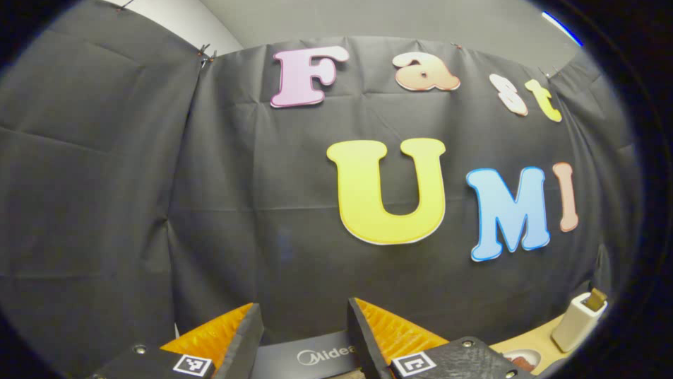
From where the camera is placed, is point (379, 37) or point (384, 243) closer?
point (384, 243)

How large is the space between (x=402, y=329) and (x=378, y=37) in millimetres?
1143

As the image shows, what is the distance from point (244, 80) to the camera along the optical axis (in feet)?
2.484

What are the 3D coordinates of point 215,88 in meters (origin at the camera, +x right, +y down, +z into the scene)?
(-0.488, -0.489, 0.754)

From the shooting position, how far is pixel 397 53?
2.518 ft

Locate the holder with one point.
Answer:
(578, 319)

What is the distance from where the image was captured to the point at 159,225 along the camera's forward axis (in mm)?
544

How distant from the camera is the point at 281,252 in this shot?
22.96 inches

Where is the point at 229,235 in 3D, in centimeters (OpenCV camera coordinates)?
(-30.9, 15.4, 59.1)

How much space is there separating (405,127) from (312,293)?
0.617m

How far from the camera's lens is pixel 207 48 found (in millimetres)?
861

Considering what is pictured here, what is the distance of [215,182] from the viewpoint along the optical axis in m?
0.630

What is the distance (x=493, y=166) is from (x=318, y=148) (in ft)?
1.899

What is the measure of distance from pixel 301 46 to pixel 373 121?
1.844 feet

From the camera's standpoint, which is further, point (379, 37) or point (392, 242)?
point (379, 37)

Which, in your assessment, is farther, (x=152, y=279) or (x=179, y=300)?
(x=179, y=300)

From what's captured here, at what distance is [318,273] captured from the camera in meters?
0.568

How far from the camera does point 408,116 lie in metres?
0.672
